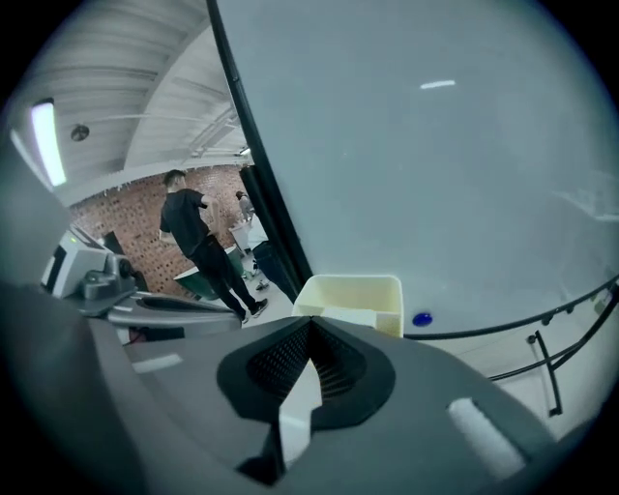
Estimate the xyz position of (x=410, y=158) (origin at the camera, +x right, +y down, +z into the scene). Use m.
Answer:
(0.083, -0.072, 0.097)

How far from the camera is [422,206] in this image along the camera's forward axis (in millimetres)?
113

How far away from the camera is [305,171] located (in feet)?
0.452

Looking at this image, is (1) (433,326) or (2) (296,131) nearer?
(2) (296,131)

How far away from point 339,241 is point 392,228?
0.188 feet

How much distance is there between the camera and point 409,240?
0.436 feet

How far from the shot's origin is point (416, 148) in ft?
0.298

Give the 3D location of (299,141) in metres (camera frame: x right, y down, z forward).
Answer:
(-0.011, -0.099, 0.124)

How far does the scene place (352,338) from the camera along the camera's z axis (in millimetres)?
66

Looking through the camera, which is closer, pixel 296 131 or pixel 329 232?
pixel 296 131

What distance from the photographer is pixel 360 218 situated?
0.141 m

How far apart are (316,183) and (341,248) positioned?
7.8 centimetres

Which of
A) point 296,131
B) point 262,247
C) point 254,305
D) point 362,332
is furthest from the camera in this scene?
point 254,305

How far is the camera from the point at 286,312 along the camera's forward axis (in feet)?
4.820

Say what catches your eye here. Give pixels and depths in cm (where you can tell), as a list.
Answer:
- box (373,288): 16.9 cm
- eraser (347,316)

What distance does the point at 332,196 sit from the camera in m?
0.141

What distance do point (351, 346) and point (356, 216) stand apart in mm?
115

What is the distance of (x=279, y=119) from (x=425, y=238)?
0.188m
